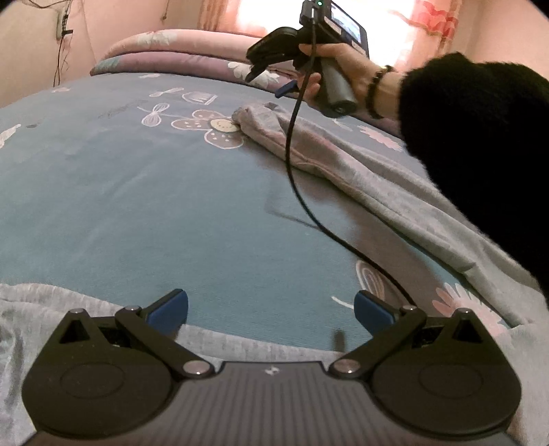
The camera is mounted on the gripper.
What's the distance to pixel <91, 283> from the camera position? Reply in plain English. Approximately 0.140 m.
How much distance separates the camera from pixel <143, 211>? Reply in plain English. Roughly 0.206 m.
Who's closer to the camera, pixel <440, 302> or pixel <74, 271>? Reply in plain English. The closer one is pixel <74, 271>.
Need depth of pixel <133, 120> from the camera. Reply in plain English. Estimated at 0.354 m.
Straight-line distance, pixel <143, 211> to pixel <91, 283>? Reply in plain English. Somewhere around 0.085 m.
